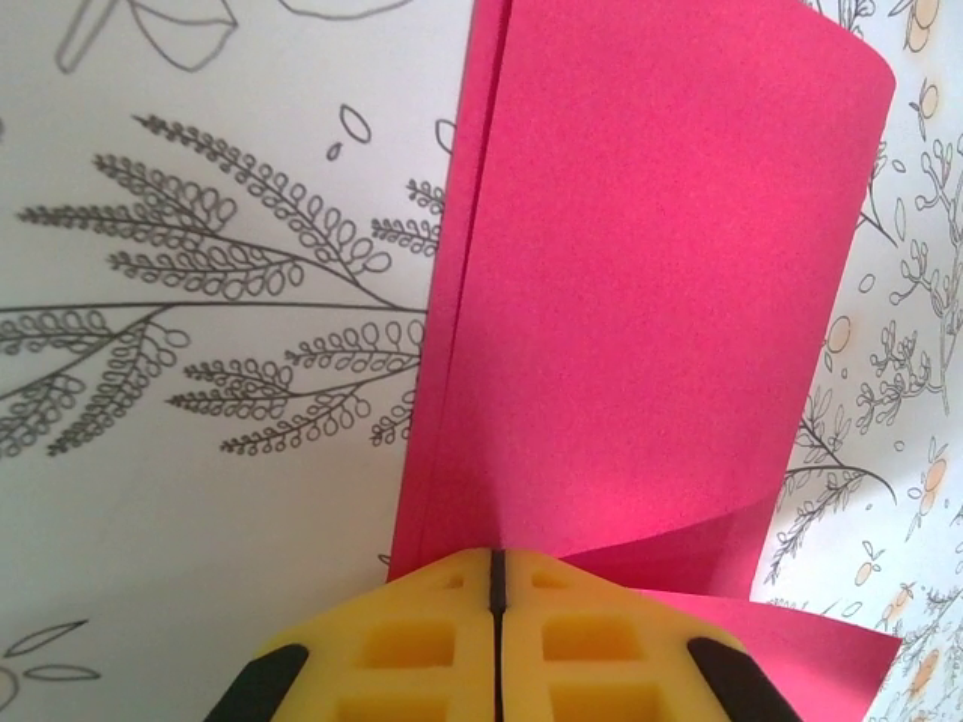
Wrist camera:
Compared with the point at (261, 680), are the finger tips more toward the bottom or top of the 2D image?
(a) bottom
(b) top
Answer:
(b)
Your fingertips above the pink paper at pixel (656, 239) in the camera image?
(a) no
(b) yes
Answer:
(a)
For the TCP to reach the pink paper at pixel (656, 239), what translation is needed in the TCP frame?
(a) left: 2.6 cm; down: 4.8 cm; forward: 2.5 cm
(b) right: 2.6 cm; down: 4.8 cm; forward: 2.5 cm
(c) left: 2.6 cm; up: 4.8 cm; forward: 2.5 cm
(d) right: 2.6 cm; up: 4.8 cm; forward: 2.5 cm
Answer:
(d)
